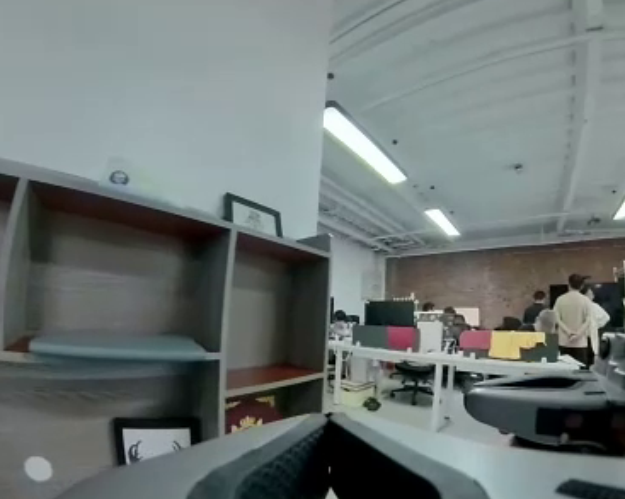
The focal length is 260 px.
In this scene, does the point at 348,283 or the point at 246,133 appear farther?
the point at 348,283

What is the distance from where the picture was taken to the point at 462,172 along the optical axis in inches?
112.26

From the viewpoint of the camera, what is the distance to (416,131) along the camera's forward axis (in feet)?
7.701

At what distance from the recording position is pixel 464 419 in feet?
7.150

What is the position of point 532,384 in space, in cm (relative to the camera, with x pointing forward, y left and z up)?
(15.2, -18.0, -10.5)

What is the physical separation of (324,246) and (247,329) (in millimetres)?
266

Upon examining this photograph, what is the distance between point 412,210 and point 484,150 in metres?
1.640

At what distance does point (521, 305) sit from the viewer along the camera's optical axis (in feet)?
12.227

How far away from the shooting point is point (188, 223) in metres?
0.401

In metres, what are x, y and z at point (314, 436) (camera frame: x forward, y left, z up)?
(0.085, 0.000, -0.073)

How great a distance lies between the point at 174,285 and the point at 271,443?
0.460 meters

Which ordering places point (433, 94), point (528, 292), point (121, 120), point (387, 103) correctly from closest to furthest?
point (121, 120) → point (433, 94) → point (387, 103) → point (528, 292)

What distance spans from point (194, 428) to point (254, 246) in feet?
1.222

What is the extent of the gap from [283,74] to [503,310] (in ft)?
16.429

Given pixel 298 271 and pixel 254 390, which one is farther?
pixel 298 271

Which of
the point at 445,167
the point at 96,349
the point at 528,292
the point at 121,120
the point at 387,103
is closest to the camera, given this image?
the point at 96,349

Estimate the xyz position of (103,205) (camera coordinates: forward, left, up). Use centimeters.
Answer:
(31.8, 30.1, 7.2)

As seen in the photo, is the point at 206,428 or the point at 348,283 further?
the point at 348,283

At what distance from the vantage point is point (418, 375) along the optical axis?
298.1 centimetres

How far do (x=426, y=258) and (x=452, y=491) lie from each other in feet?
17.872

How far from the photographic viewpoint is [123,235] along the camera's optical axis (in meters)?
0.405

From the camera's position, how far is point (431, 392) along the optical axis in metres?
2.893

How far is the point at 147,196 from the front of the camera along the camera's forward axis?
13.25 inches
